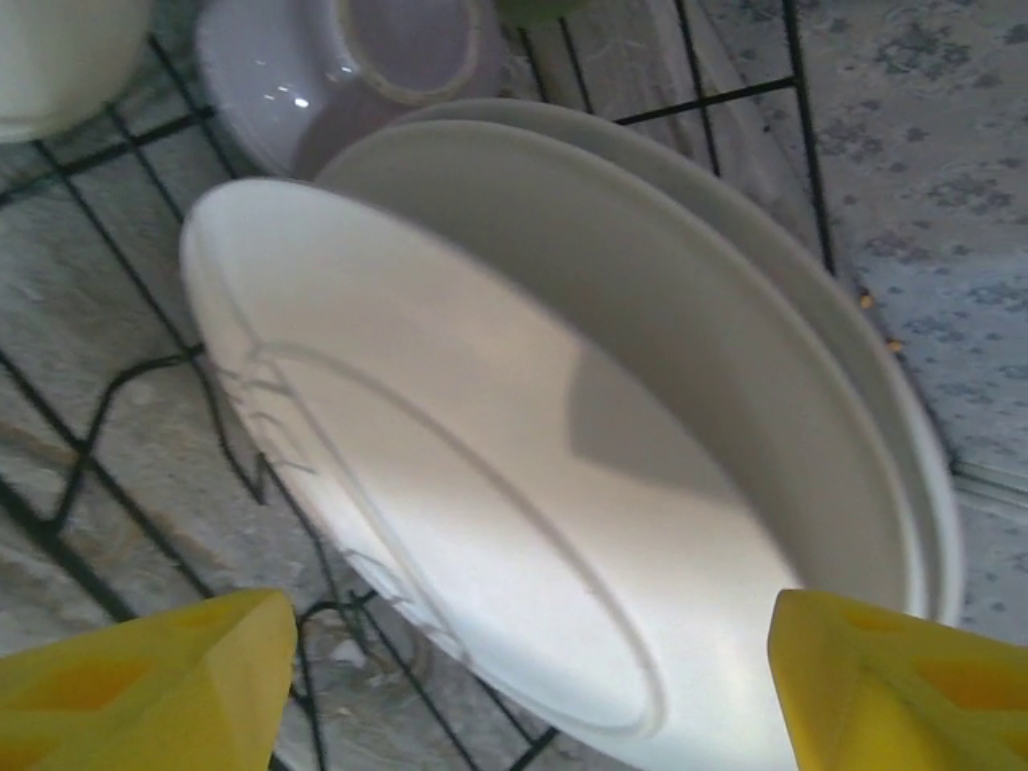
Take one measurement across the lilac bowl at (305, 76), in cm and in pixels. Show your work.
Real size ≈ 10.1 cm
Opposite edges: (209, 89), (497, 89)
Size in the image = 497 − 209 = 288 px
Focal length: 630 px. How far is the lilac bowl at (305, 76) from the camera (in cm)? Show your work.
Distance from the camera = focal length × real size / size in the image = 630 × 10.1 / 288 = 22.1 cm
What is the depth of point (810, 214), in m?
0.49
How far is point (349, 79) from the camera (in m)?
0.20
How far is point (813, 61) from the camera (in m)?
0.39
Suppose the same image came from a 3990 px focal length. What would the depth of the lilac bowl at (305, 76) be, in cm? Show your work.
Distance from the camera = focal length × real size / size in the image = 3990 × 10.1 / 288 = 139.9 cm
